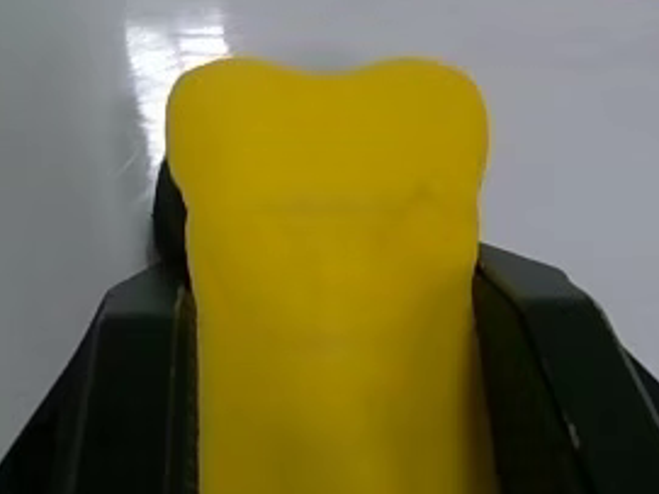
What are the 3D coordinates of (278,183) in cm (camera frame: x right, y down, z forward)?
(-0.5, -0.6, 9.4)

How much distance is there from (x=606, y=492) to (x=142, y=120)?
0.073m

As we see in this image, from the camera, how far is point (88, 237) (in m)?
0.111

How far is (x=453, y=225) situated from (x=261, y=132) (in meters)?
0.021

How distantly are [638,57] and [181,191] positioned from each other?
0.241 ft

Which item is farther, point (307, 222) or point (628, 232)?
point (628, 232)

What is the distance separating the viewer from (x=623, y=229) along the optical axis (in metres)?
0.127

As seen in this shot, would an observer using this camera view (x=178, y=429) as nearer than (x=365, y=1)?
Yes

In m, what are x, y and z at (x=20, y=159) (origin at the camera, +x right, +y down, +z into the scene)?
(-0.037, -0.010, 0.111)

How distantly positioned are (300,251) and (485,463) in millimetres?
25

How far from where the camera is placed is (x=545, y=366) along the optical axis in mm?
77

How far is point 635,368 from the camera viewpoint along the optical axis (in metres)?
0.081

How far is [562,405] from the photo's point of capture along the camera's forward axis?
7.3 centimetres

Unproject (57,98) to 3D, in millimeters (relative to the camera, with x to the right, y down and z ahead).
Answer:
(-34, -18, 115)

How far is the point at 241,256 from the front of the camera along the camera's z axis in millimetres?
90

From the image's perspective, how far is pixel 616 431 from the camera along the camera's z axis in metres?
0.071

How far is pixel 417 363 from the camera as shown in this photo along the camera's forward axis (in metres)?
0.088

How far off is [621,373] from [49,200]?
0.219 feet

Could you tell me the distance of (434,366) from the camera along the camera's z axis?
0.288 ft

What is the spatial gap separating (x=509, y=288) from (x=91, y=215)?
0.167 ft
